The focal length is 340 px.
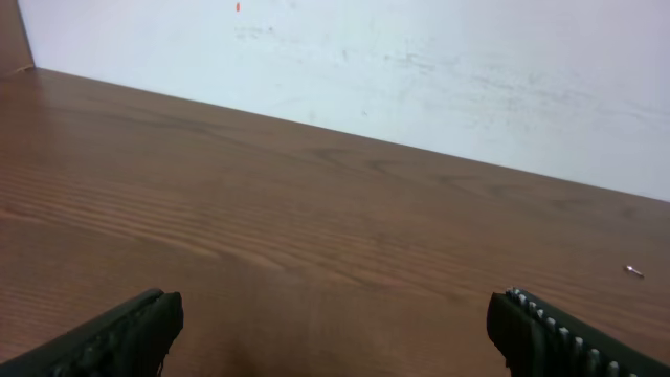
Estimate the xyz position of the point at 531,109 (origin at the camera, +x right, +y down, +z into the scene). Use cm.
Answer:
(33.2, -13.7, 58.0)

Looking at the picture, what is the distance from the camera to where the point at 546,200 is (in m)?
0.555

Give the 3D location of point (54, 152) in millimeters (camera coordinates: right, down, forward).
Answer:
(-337, -44, 400)

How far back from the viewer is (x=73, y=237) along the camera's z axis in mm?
302

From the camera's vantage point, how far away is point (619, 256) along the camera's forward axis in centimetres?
45.8

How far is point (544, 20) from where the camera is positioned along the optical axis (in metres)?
0.511

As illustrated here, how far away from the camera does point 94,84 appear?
1.918 feet

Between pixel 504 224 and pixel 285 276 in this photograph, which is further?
pixel 504 224

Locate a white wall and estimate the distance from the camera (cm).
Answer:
(419, 63), 55.3 cm

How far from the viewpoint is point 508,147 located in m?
0.618

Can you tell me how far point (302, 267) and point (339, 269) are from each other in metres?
0.037

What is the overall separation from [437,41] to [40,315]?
0.571 metres

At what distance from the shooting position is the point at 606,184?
645 mm

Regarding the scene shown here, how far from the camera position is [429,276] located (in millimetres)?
351

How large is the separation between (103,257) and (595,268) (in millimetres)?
542

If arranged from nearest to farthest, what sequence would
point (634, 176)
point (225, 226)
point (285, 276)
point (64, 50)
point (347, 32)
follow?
point (285, 276) < point (225, 226) < point (347, 32) < point (64, 50) < point (634, 176)

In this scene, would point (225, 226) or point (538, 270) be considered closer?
point (225, 226)

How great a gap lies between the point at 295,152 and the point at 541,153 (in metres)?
0.450
